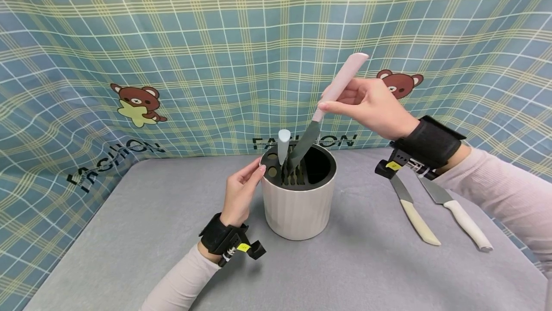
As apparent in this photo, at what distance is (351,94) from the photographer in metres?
0.296

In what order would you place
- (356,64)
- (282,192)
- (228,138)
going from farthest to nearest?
(228,138) → (282,192) → (356,64)

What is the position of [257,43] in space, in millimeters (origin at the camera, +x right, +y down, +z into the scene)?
(-35, -252, 413)

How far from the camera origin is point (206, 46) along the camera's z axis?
40.8 centimetres

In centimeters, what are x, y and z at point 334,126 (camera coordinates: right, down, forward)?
(18.3, -9.5, 61.6)

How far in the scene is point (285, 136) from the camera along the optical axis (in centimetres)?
28.2

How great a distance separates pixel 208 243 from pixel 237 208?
0.074m

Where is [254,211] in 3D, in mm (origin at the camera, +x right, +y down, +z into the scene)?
(-54, 164, 534)

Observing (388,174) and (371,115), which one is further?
(388,174)

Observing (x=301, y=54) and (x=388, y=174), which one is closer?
(x=388, y=174)

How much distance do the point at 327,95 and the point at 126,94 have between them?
476 mm

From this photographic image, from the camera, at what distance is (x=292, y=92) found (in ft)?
1.674

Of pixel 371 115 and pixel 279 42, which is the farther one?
pixel 279 42

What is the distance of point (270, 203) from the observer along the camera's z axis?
0.399m

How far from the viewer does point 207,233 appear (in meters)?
0.333

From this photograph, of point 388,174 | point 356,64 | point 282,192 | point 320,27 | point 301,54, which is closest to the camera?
point 356,64

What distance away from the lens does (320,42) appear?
1.374ft

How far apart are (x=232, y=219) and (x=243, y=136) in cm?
36.1

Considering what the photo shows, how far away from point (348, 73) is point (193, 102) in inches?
15.57

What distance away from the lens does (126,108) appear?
52.5 cm

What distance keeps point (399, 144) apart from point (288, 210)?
0.722 feet

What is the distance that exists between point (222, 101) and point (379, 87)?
0.380 m

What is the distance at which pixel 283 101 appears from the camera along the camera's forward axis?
53.0 centimetres
